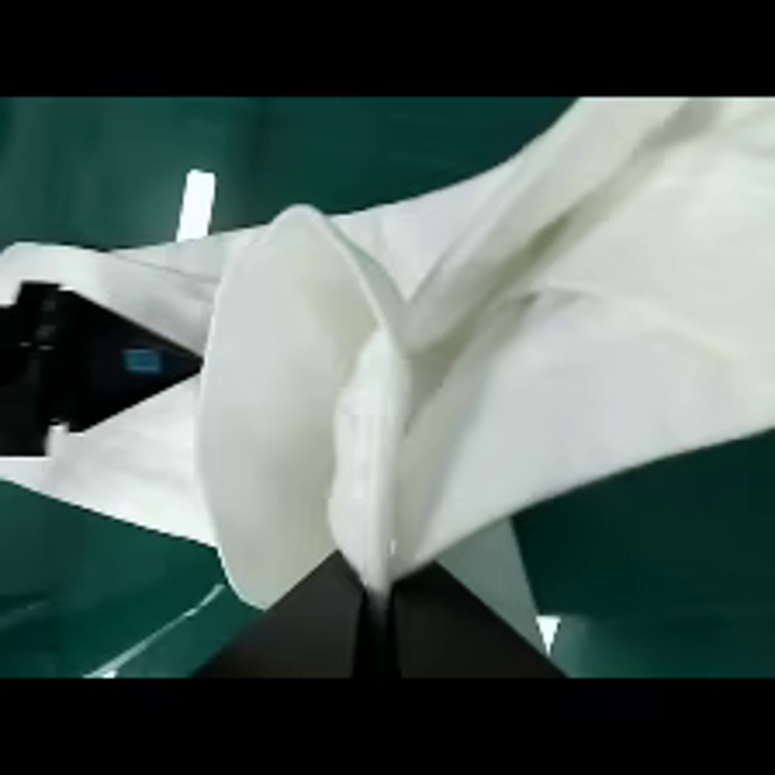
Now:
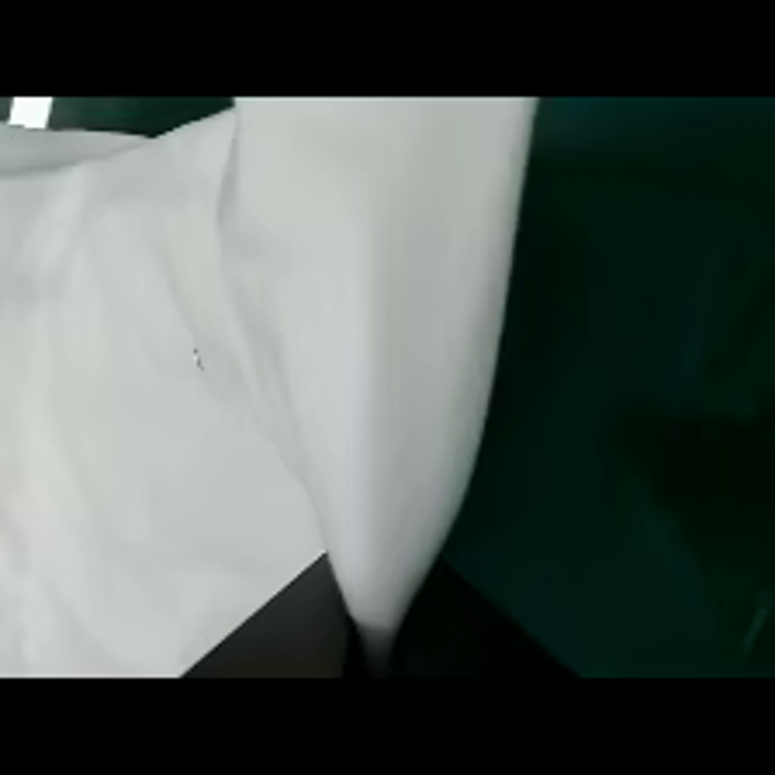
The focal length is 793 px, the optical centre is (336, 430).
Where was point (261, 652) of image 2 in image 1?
on the gripper
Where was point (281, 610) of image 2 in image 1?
on the gripper
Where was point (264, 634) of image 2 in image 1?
on the gripper
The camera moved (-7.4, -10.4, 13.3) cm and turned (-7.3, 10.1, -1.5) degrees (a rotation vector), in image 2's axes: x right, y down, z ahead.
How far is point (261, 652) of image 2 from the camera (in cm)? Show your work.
Same point in image 1: it moves with the camera, so can't triangulate
Depth ≈ 11.2 cm
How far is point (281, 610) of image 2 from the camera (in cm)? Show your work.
Same point in image 1: it moves with the camera, so can't triangulate
Depth ≈ 12.6 cm
